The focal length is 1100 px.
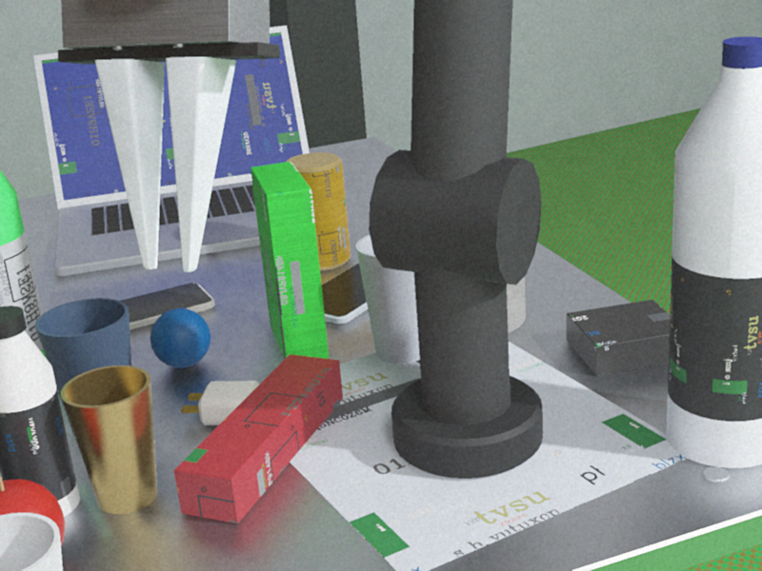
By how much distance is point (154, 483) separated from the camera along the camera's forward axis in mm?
845

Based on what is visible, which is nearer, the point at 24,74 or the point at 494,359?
the point at 494,359

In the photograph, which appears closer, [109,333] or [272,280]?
[109,333]

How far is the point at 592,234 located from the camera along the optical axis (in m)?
3.286

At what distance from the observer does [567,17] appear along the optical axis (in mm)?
4053

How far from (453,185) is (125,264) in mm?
639

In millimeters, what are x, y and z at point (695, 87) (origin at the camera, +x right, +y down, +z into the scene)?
(1270, -801, 4449)

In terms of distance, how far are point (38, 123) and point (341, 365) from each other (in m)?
2.535

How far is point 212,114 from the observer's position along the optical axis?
498 millimetres

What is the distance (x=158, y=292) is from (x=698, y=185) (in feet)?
2.125

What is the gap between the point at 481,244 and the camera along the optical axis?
2.505 feet

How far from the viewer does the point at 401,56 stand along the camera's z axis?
3.789m

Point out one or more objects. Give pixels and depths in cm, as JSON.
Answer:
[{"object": "cup", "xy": [115, 435], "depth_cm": 80.0}, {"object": "coin", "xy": [716, 474], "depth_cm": 81.9}]

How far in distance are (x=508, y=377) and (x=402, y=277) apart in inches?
6.62

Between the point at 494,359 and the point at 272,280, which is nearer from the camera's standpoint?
the point at 494,359

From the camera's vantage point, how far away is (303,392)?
0.905 metres

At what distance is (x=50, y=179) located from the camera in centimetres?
336.7

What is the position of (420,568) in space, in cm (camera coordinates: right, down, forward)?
(2.7, 19.2, 74.6)
